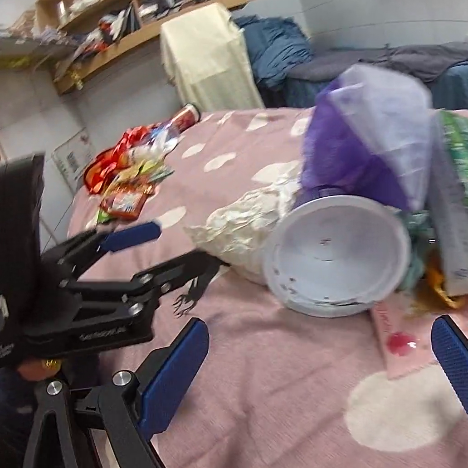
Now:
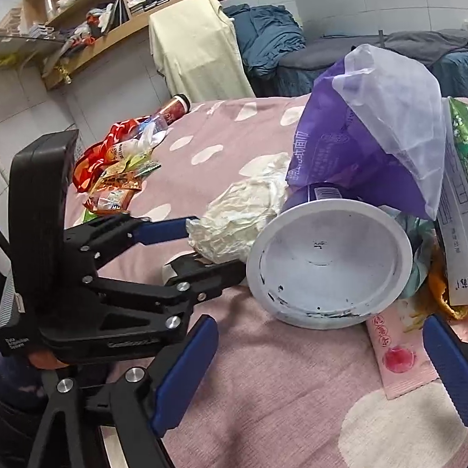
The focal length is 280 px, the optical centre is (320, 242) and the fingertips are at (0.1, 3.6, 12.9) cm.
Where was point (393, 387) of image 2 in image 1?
[395, 369]
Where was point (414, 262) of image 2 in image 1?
[413, 257]
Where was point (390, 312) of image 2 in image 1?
[392, 301]
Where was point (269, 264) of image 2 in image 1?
[281, 257]
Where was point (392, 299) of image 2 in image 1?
[393, 288]
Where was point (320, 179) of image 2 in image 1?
[328, 181]
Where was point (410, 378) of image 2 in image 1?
[411, 361]
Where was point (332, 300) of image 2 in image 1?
[338, 291]
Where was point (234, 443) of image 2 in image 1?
[248, 416]
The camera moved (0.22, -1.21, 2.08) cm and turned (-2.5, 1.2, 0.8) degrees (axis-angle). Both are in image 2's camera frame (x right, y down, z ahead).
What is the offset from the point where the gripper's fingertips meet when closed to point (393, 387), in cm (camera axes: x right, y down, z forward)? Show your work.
In image 1: (395, 369)
Lens distortion: too large to triangulate
Depth ~ 14.2 cm
Right of the camera ~ 4.2 cm
Down from the camera ~ 8.4 cm
Offset = (right, down, depth) - fingertips = (4.2, 8.4, 14.2) - (0.1, 3.6, 12.9) = (4.1, 4.8, 1.3) cm
Between the fingers? no
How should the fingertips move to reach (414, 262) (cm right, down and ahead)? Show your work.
In image 1: (413, 257)
Lens distortion: small
Without the rotation = (413, 257) rotated by (2.5, -1.2, -0.8) degrees = (407, 243)
Shift in y = 243 - 262 = -19 px
Pixels from centre = 243 - 242 = 1 px
Depth = (focal length * move down - pixels from centre * move ahead) / shift = (280 * (-1.21) - 1 * 2.08) / (-19) = (-338.8 - 2.08) / (-19) = -340.88 / (-19) = 17.9 cm
Right of the camera ~ 6.3 cm
Down from the camera ~ 1.3 cm
Offset = (right, down, depth) - fingertips = (6.3, 1.3, 17.9) - (0.1, 3.6, 12.9) = (6.2, -2.3, 5.0) cm
Between the fingers? no
